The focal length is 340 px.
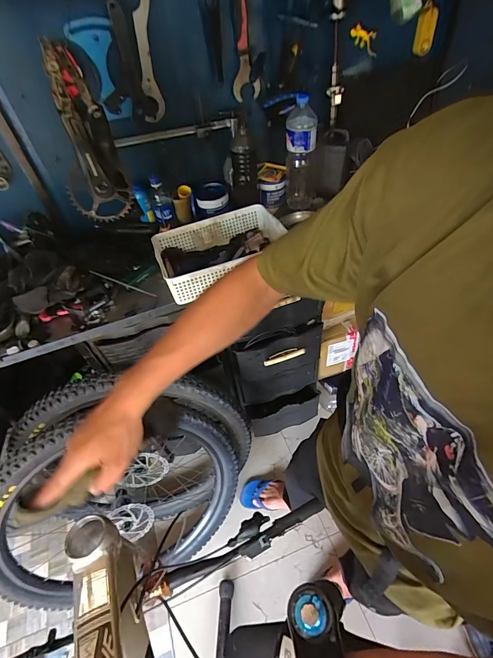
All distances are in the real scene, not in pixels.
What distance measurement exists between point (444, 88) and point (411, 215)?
112.1 cm

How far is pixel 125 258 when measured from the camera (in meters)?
0.960

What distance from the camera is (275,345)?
107.7 cm

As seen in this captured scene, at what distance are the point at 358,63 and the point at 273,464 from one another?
141.9cm

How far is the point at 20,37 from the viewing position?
70.6cm

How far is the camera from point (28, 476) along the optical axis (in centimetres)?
83.7

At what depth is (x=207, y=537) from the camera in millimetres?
1201

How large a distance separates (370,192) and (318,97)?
94.9 centimetres

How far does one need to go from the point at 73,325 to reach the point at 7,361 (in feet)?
0.529

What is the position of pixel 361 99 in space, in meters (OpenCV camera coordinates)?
(0.341, -0.678, 1.007)

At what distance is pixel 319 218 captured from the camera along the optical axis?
351mm

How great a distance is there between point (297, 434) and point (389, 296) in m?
1.287

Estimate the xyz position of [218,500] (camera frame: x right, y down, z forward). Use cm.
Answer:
(-9.4, 57.2, 113.6)

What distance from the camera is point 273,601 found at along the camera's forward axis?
44.16 inches

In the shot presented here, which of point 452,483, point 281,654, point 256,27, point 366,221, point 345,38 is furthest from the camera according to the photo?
point 345,38

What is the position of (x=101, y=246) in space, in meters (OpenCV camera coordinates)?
(-0.420, -0.240, 0.986)

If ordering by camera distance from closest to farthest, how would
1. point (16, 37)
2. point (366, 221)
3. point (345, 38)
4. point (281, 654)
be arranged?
point (366, 221) < point (281, 654) < point (16, 37) < point (345, 38)

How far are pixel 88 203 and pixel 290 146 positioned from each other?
0.559 meters

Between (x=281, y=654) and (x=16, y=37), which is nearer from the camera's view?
(x=281, y=654)

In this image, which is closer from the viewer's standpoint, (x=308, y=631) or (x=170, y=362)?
(x=308, y=631)

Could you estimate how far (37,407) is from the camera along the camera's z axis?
35.09 inches

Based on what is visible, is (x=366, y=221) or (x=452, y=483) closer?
(x=452, y=483)

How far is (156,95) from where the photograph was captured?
35.75 inches
